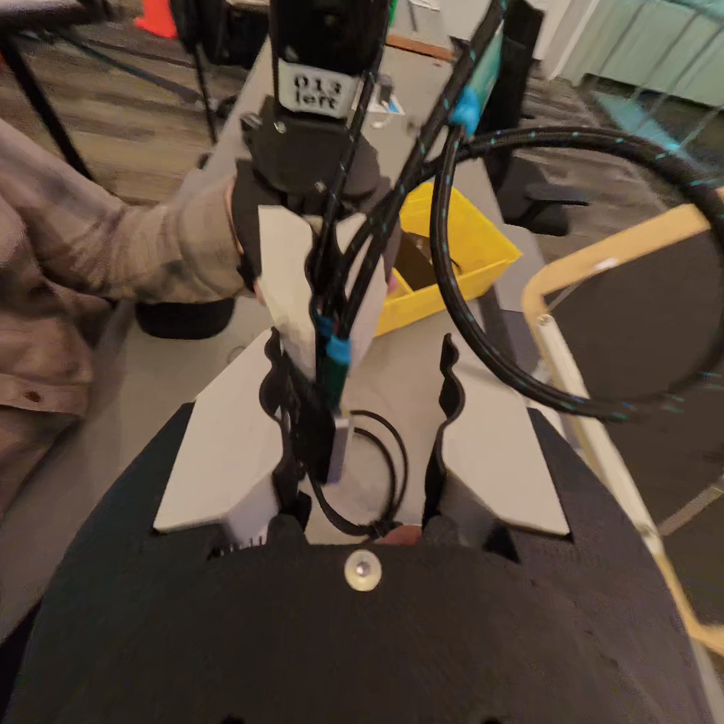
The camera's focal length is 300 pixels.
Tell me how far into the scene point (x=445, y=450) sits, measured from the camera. 75 millimetres.
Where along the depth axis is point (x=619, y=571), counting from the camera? 53 millimetres.
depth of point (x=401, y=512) 364 millimetres.
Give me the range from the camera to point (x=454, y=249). 602 millimetres.
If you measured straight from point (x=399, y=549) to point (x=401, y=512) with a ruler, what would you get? 348 millimetres.
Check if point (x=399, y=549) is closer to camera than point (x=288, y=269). Yes.
